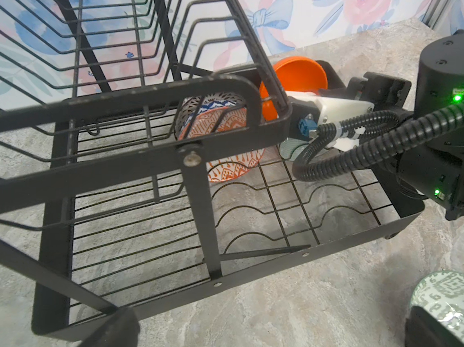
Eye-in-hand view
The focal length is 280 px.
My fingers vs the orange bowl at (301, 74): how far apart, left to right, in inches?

right by 2.0

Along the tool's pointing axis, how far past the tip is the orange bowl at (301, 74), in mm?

368

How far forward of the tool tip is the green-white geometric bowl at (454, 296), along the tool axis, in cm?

15.5

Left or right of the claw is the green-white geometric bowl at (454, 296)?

right

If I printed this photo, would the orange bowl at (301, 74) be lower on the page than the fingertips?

no

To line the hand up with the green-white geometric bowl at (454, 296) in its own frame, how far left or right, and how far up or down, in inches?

right by 8.4 and down by 7.1

